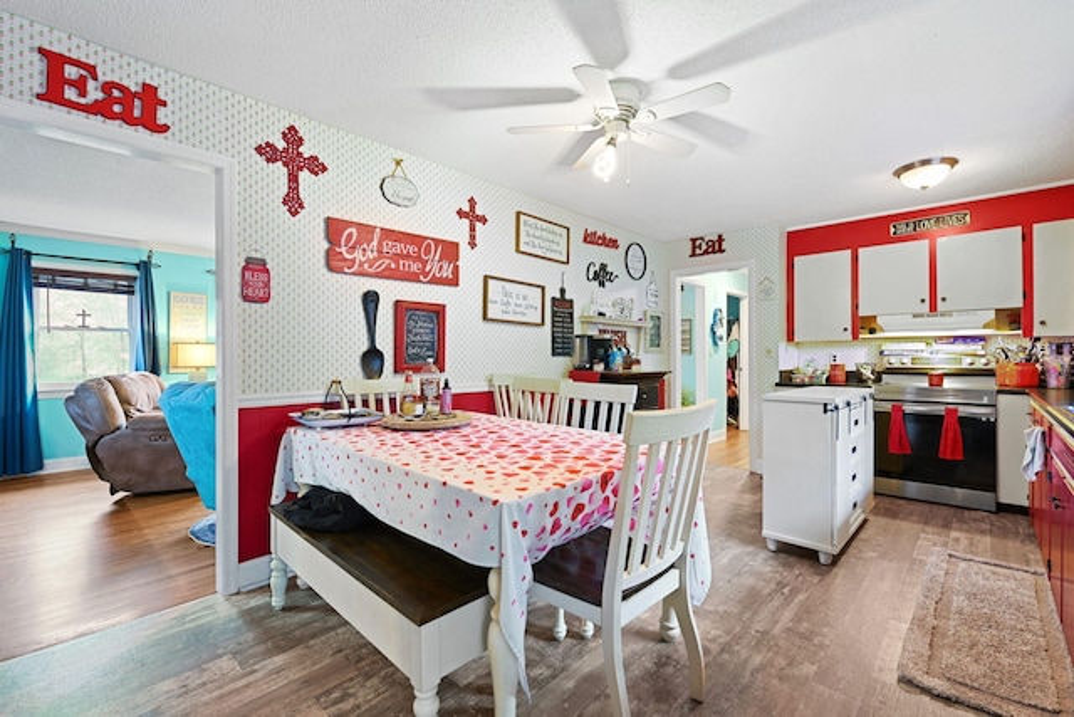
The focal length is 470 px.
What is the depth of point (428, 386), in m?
2.459
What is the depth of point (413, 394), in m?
2.408
